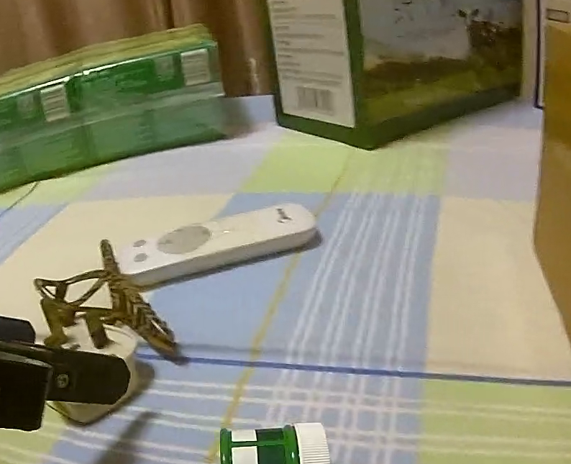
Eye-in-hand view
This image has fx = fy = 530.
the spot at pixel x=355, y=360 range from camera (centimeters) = 22.3
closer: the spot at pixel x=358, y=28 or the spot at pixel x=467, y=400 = spot at pixel x=467, y=400
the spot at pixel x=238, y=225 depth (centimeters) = 31.5
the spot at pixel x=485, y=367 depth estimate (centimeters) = 21.1
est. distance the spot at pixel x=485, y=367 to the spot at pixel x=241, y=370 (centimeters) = 10.5
